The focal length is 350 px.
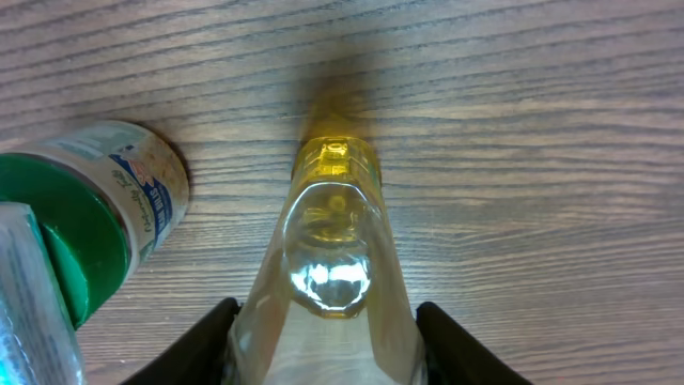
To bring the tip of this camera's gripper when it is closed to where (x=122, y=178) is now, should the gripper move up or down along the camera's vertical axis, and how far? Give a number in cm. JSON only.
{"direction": "up", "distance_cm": 4.0}

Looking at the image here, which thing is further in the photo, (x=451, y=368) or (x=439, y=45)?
(x=439, y=45)

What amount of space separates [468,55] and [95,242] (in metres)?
0.170

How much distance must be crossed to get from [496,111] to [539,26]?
40mm

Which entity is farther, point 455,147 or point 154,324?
point 154,324

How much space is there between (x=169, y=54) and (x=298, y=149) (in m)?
0.075

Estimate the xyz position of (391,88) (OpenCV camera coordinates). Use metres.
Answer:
(0.025, -0.049, 0.167)

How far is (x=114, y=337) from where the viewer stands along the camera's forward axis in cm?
23.5

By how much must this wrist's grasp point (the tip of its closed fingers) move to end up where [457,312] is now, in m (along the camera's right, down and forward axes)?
(0.076, 0.043, 0.126)

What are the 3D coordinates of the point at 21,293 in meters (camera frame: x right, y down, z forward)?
(-0.089, 0.029, 0.097)

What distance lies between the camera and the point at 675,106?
16.8 cm

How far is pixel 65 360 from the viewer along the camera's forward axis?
0.114 m

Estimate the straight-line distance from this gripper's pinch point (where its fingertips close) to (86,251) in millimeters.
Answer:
85

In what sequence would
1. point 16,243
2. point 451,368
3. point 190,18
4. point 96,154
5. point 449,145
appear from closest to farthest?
1. point 451,368
2. point 16,243
3. point 96,154
4. point 190,18
5. point 449,145

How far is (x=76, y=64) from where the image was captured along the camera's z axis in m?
0.165

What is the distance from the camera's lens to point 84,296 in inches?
4.45

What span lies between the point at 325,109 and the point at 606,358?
0.826ft

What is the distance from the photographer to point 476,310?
220mm

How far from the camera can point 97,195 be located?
122mm

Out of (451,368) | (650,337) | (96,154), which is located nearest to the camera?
(451,368)

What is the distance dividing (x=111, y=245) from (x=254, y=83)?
0.305 ft

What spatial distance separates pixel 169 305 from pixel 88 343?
73 mm

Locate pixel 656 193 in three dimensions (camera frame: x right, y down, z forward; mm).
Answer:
(172, 1, 185)

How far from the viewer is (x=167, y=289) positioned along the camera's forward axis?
8.55 inches

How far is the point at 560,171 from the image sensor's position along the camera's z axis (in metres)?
0.182

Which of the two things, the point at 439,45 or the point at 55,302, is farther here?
the point at 439,45

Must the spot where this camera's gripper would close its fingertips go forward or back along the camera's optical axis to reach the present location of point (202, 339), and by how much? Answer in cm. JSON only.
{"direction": "back", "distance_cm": 2.7}
